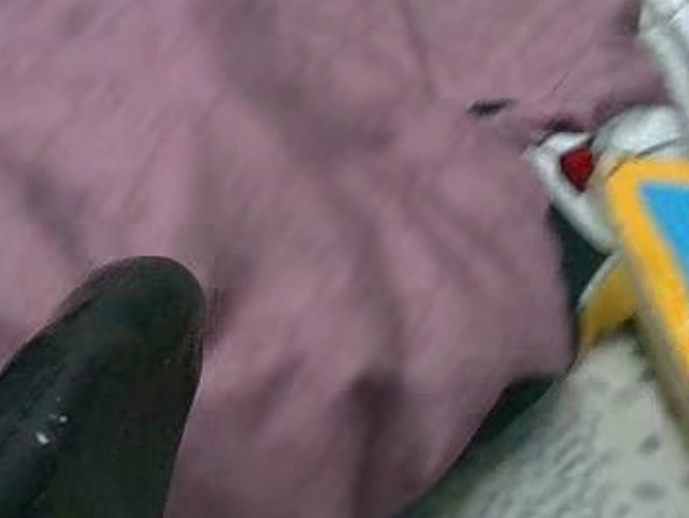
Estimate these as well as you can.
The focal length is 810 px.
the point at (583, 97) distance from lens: 32.2 centimeters
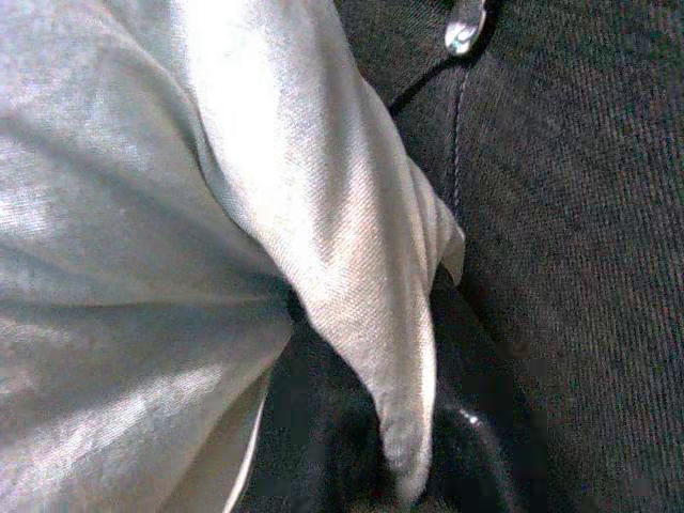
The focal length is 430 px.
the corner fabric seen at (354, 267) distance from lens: 5.7 centimeters
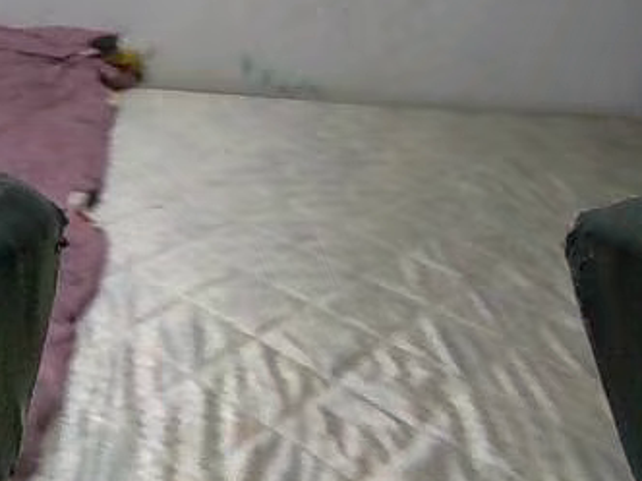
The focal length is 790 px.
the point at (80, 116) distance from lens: 122.7 centimeters
